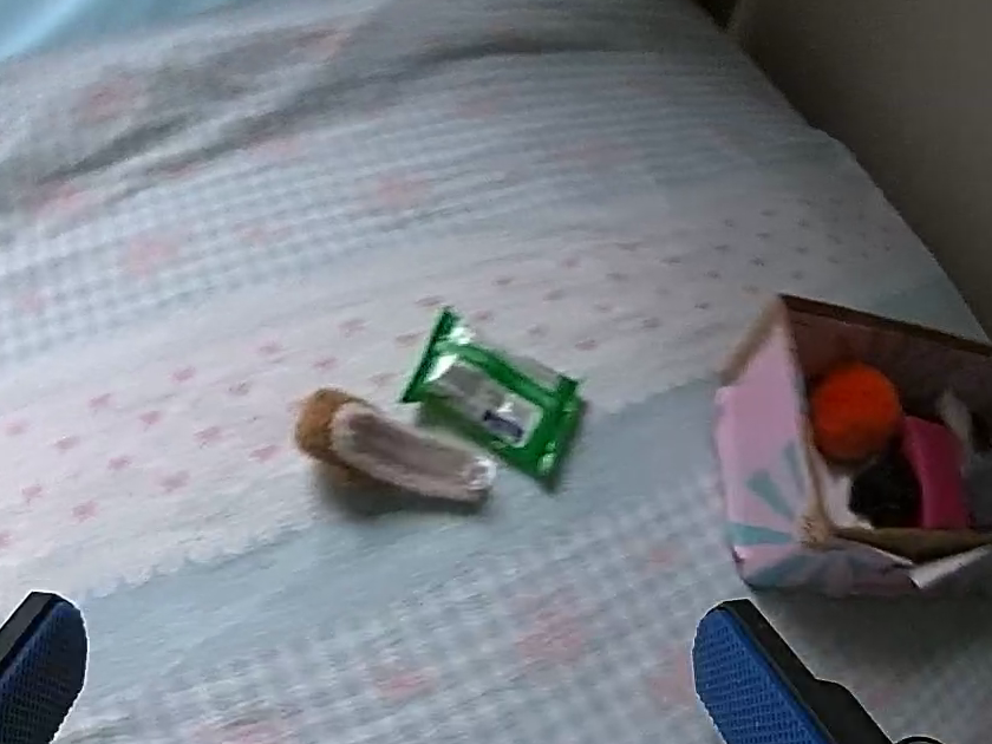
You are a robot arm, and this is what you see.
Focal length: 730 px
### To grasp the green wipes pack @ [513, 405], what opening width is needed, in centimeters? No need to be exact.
6cm.

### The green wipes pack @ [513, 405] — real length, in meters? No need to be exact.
0.12m.

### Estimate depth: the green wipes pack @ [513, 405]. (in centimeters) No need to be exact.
48cm.

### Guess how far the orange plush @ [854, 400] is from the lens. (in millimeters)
468mm.

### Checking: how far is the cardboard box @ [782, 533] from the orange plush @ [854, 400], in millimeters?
134mm.

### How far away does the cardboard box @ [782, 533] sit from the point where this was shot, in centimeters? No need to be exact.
42cm.

